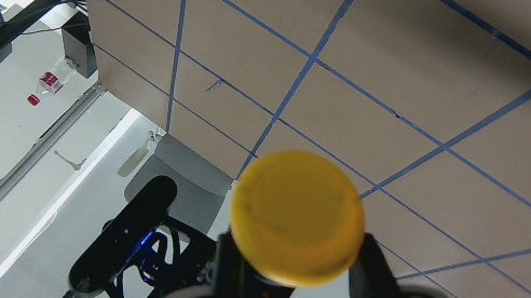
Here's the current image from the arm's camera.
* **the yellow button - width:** 0.038 metres
